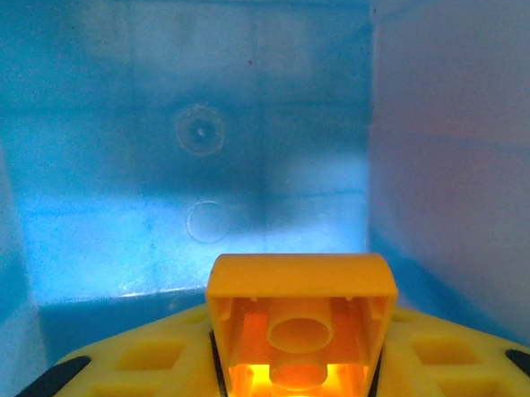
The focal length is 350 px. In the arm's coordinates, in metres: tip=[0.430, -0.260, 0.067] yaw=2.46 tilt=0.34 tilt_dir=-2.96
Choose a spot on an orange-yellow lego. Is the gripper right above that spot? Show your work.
Orange-yellow lego: at (300, 310)
Going straight down, the gripper lands at: (296, 316)
Offset right in the picture ≈ -0.005 m
Offset up in the picture ≈ 0.015 m
Picture right, in the arm's axes = (cos(yaw), sin(yaw)) = (cos(2.46), sin(2.46)) = (-0.777, 0.630)
Picture up, in the arm's axes = (-sin(yaw), cos(yaw)) = (-0.630, -0.777)
Move = offset right × picture right + offset up × picture up = -0.005 × (-0.777, 0.630) + 0.015 × (-0.630, -0.777) = (-0.006, -0.015) m
New position = tip + move = (0.430, -0.260) + (-0.006, -0.015) = (0.424, -0.275) m
Distance to move = √((-0.006)² + (-0.015)²) = 0.016 m
Lined up (within 0.02 m)? 0.016 < 0.02, so yes
